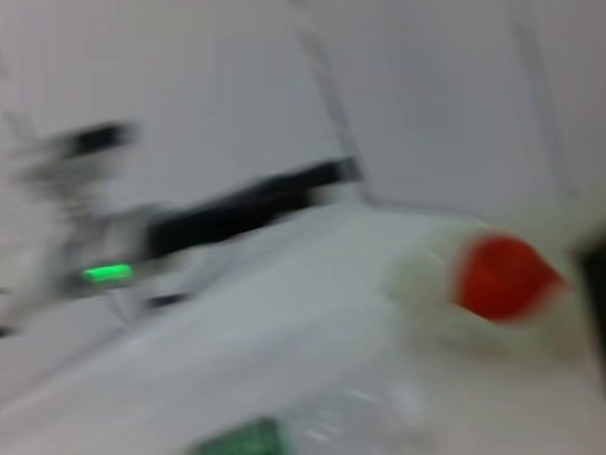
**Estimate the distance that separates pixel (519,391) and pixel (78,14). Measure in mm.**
664 millimetres.

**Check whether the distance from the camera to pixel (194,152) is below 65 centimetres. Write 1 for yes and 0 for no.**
0

